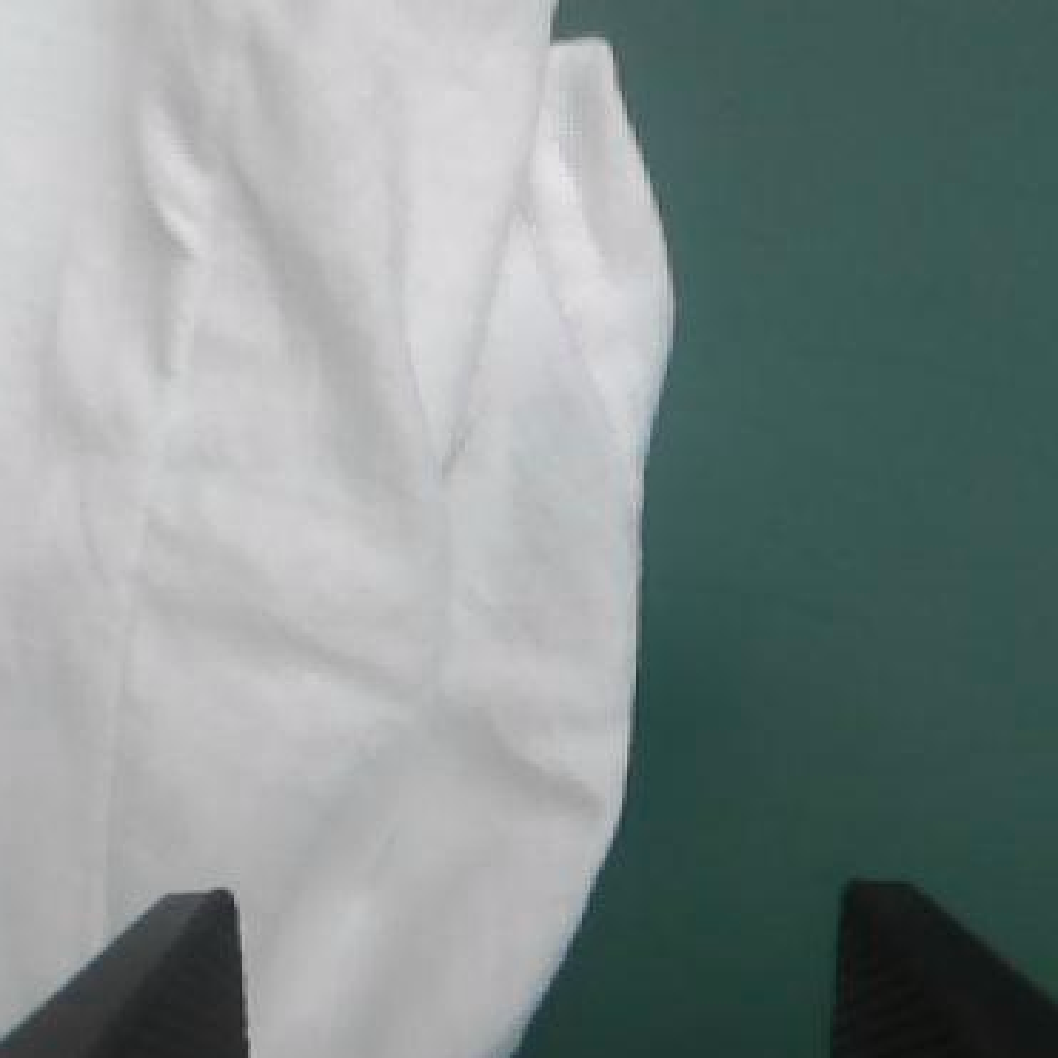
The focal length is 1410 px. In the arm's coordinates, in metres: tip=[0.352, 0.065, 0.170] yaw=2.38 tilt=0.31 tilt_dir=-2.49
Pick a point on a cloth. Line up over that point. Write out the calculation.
Cloth: pixel (129, 397)
Spot straight below the gripper: (494, 826)
Error right in the picture: about -0.050 m
Error up in the picture: about 0.057 m
Picture right, in the arm's axes = (cos(yaw), sin(yaw)) = (cos(2.38), sin(2.38)) = (-0.724, 0.690)
Picture up, in the arm's axes = (-sin(yaw), cos(yaw)) = (-0.690, -0.724)
Move = error right * picture right + error up * picture up = -0.050 * (-0.724, 0.690) + 0.057 * (-0.690, -0.724) = (-0.003, -0.076) m
Goal = tip + move = (0.352, 0.065) + (-0.003, -0.076) = (0.349, -0.011) m
Length of the move = sqrt((-0.003)^2 + (-0.076)^2) = 0.076 m
Lined up already (within 0.02 m)? 0.076 >= 0.02, so no
